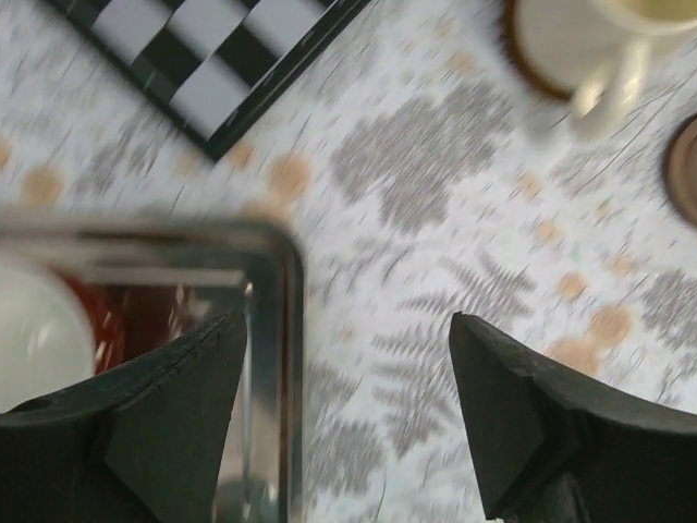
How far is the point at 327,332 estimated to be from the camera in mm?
333

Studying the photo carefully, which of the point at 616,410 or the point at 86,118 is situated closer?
the point at 616,410

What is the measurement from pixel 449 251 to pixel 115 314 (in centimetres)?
23.5

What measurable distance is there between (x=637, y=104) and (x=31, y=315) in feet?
1.452

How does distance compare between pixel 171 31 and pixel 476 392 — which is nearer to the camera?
pixel 476 392

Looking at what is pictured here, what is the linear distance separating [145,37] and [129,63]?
0.020 meters

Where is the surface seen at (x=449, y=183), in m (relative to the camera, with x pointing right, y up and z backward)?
(0.070, 0.054, -0.327)

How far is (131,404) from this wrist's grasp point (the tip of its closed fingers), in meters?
0.082

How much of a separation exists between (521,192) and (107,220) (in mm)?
292

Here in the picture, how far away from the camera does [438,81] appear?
32.5 cm

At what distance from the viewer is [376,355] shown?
332 millimetres

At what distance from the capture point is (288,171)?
0.330 m

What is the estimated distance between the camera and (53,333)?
32.9 cm

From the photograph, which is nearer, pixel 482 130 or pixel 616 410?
pixel 616 410

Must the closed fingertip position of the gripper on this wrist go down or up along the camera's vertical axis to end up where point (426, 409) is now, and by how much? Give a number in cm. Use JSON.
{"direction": "down", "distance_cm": 8.5}

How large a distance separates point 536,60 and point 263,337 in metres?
0.262

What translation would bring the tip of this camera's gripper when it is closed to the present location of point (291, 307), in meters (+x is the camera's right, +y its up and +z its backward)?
(-0.040, -0.012, -0.181)

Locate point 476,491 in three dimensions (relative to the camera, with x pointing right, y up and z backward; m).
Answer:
(0.093, -0.167, -0.334)

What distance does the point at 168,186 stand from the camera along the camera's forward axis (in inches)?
13.10

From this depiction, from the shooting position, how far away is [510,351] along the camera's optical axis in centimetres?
10.5

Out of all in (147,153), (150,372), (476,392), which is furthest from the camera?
(147,153)

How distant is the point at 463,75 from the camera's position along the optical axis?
12.76 inches

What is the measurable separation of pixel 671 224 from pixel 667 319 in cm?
6.7

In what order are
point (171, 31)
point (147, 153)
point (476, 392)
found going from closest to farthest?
point (476, 392) → point (171, 31) → point (147, 153)

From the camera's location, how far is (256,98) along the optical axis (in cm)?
30.9

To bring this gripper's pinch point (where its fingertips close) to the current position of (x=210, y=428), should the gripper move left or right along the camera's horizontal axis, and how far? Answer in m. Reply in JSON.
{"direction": "left", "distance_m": 0.033}

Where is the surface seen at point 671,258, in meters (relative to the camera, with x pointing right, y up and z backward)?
(0.228, 0.002, -0.325)
